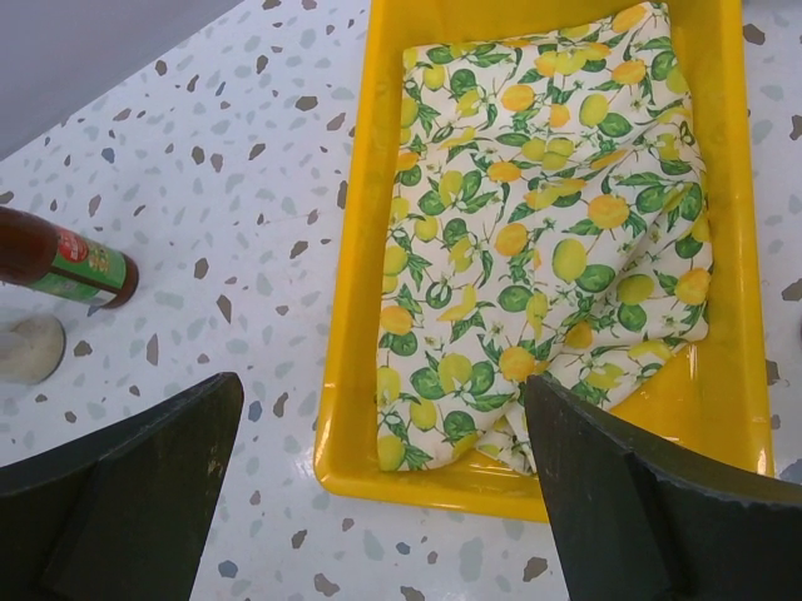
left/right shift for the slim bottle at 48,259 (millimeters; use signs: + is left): 251
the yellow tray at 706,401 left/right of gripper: right
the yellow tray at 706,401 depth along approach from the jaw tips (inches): 2.9
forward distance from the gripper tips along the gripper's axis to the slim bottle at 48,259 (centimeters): 17.8
